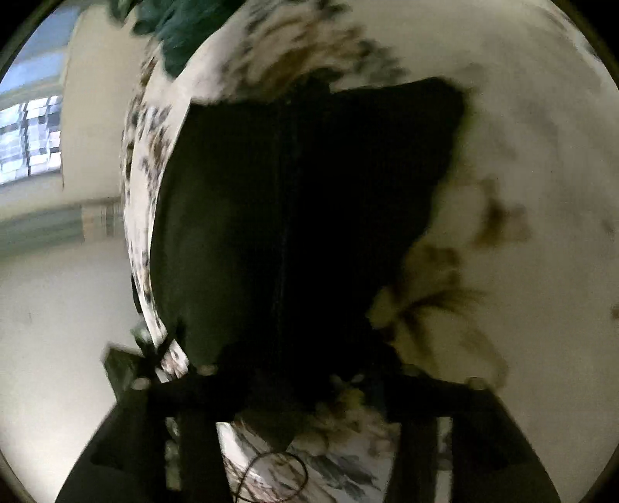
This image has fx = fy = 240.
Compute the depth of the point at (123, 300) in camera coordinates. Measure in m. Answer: approx. 1.28 m
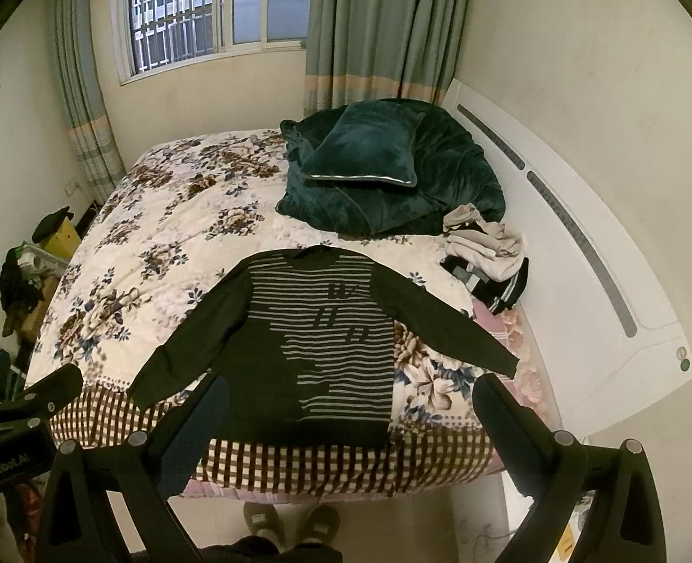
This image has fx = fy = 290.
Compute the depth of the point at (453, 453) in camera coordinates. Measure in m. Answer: approx. 0.49 m
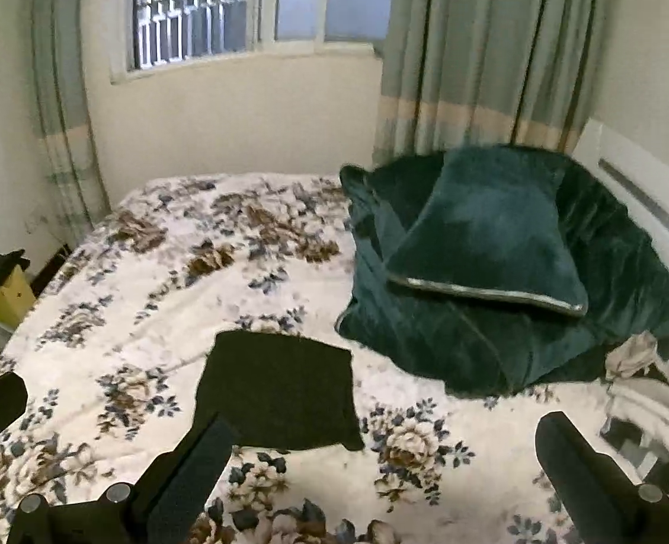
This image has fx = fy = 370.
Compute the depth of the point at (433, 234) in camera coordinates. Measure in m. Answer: approx. 0.60 m
